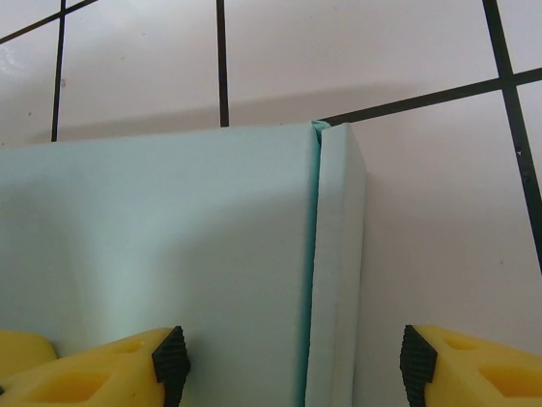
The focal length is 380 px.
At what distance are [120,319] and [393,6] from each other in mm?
137

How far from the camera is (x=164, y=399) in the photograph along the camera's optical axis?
8.1 cm

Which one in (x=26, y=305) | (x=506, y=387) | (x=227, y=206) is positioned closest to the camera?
(x=506, y=387)

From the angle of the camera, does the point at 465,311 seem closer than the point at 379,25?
Yes

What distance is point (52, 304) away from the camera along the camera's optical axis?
0.12m

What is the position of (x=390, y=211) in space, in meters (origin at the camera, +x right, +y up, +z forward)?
(0.039, -0.002, 0.122)

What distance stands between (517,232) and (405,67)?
0.06 metres

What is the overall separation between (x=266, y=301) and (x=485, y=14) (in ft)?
0.37

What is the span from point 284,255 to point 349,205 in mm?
21

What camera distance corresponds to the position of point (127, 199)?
4.56 inches

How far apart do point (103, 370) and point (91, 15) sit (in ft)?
0.64

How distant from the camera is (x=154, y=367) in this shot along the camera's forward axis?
76 millimetres

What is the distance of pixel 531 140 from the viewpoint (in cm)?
10.8

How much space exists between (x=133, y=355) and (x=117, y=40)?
167mm

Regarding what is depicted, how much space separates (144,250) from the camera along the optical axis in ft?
0.36

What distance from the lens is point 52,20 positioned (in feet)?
0.71

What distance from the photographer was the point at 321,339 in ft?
0.29

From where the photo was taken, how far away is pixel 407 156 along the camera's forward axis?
12.3 centimetres

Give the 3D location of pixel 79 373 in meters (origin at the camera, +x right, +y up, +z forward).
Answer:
(-0.036, -0.032, 0.071)

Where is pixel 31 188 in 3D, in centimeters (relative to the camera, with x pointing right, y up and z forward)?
(-8.3, 0.5, 13.4)

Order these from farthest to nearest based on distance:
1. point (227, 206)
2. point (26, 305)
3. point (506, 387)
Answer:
point (26, 305) → point (227, 206) → point (506, 387)

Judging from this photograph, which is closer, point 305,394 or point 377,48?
point 305,394

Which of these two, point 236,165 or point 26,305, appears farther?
point 26,305
